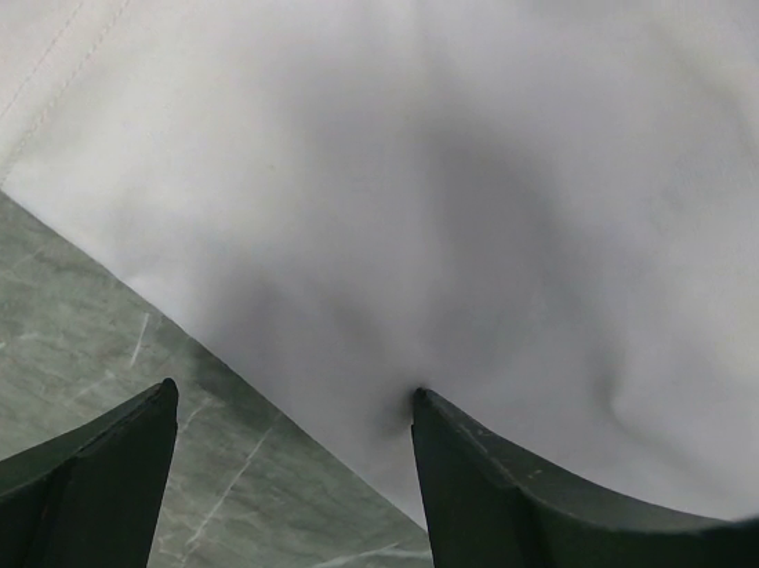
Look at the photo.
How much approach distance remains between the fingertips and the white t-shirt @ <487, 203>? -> 2.0 cm
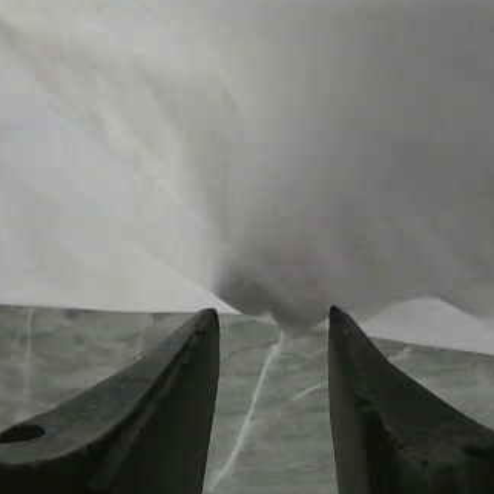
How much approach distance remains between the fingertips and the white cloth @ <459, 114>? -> 2.7 cm
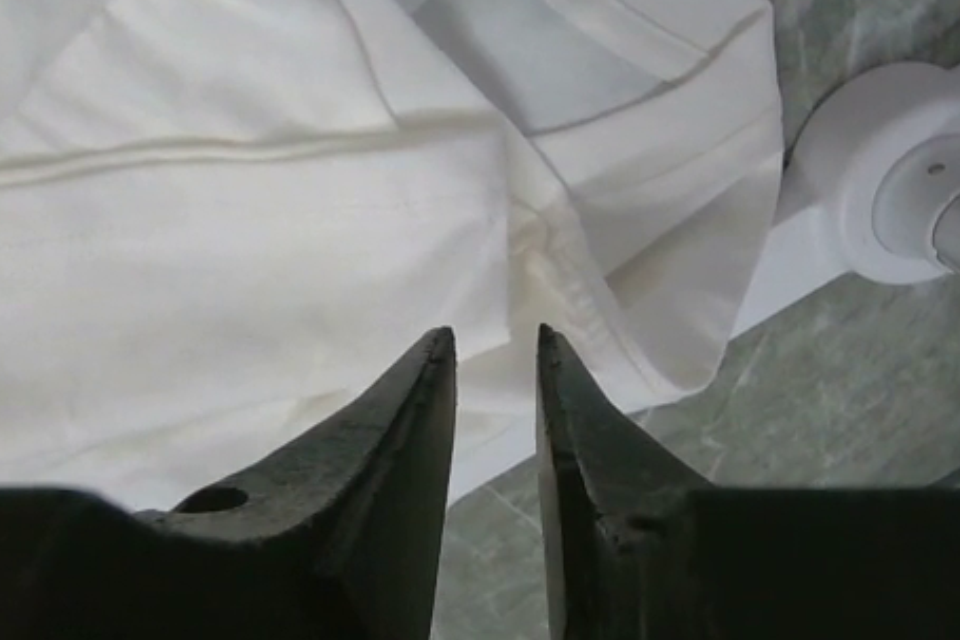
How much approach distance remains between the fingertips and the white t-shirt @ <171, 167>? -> 6.2 cm
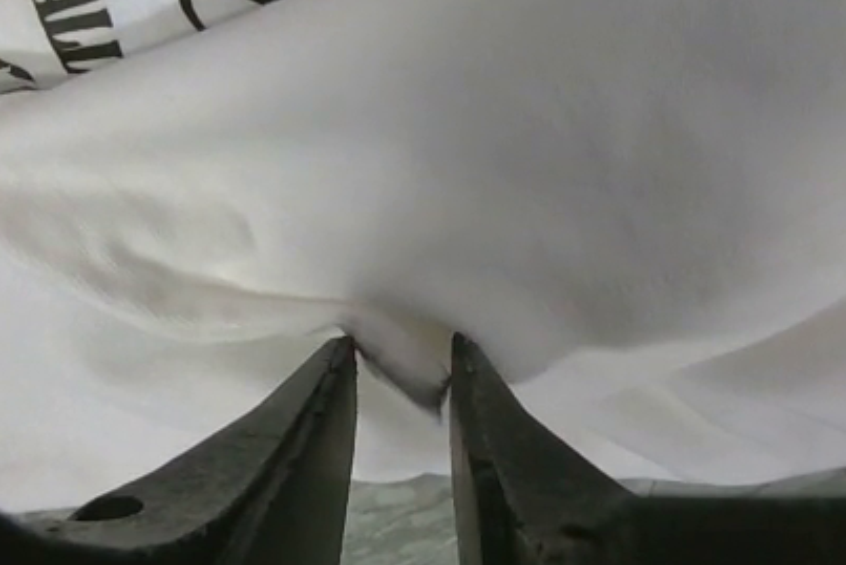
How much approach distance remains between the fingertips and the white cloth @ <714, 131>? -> 2.4 cm
